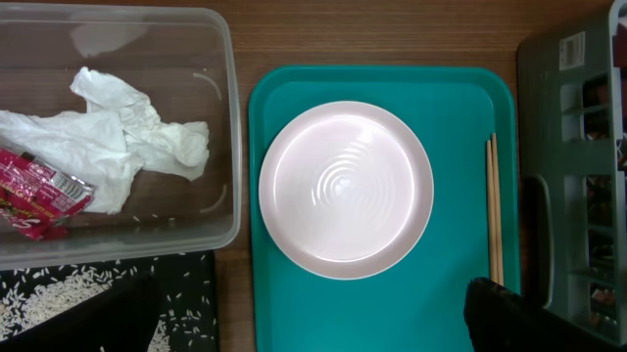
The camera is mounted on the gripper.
Weighing point column 525, row 15 against point column 284, row 198 for camera distance, the nearer is point column 284, row 198.
Comparing point column 165, row 275 and point column 448, row 39, the more distant object is point column 448, row 39.
Point column 248, row 150 lies at roughly 13.2 inches from the camera.
Point column 257, row 75 sits 13.5 inches from the camera.
The 3D distance between point column 94, row 210 and point column 165, row 275 comes to 3.7 inches.
The distance between the lens and point column 94, row 210 is 12.1 inches.
Point column 525, row 15 and point column 448, row 39 sit about 4.4 inches from each other.
